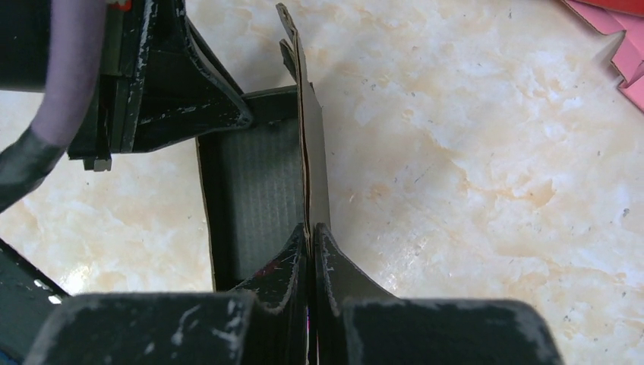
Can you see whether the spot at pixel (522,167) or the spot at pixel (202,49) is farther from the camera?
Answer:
spot at pixel (522,167)
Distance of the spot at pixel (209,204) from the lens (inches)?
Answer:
9
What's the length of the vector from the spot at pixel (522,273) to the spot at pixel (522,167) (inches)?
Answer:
3
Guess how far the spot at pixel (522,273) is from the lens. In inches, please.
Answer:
9
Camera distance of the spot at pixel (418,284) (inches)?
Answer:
9
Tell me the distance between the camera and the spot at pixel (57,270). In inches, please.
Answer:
10
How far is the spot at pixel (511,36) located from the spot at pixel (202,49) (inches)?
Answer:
8
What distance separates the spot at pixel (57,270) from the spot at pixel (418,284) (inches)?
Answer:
11
